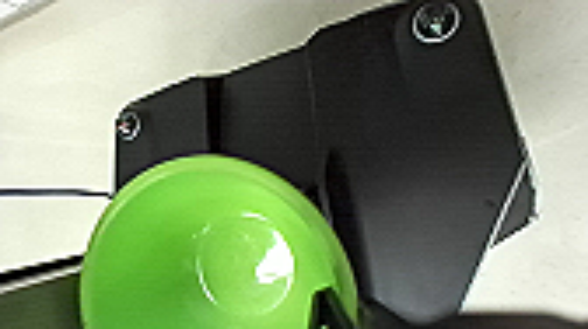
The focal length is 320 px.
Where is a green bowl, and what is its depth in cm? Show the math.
Position in the image: (215, 253)
Edge pixels: (92, 241), (334, 241)
Size in the image = 334 − 92 = 242 px
Real size ≈ 12.2 cm
Depth = focal length × real size / size in the image = 320 × 12.2 / 242 = 16.1 cm
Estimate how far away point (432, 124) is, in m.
0.387
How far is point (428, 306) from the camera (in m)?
0.352
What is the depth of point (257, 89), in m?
0.548
